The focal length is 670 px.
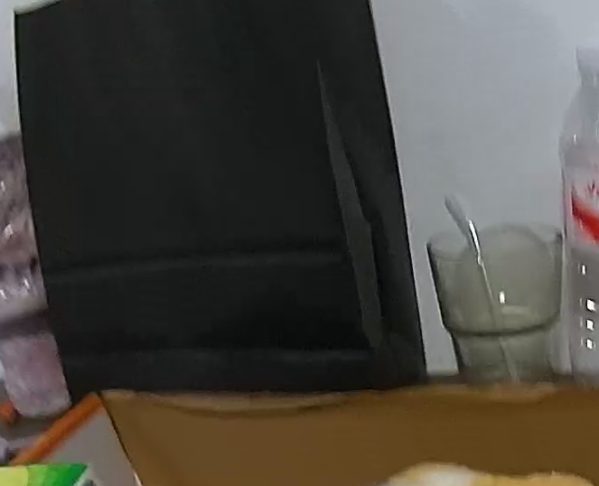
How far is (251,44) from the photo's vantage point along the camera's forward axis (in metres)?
0.38

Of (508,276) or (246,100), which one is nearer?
(246,100)

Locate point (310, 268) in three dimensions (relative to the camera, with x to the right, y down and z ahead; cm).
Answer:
(0.6, 1.5, 39.1)

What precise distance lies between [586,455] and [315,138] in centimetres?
21.7

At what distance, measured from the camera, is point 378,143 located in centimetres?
43.1

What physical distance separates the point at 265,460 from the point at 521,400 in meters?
0.14

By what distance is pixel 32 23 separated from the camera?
1.481 feet

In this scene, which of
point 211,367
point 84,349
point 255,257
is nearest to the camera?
point 255,257

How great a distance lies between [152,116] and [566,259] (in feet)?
0.91

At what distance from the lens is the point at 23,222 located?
20.57 inches

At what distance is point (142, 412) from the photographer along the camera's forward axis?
373mm

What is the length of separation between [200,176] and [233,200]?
28 millimetres

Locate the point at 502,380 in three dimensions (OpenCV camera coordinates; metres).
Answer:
(0.132, 0.089, 0.416)

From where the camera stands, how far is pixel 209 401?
0.36 m

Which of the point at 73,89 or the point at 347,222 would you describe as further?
the point at 73,89

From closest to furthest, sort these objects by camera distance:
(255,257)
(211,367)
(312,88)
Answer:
(312,88) < (255,257) < (211,367)

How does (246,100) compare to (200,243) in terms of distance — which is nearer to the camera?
(246,100)

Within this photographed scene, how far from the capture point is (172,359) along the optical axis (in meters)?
0.46

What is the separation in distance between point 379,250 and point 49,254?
0.24 metres

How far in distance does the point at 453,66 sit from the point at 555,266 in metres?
0.15

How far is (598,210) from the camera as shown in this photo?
1.204 feet

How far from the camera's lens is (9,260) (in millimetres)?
519

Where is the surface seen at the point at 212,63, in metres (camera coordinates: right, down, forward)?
(-0.055, -0.109, 0.397)
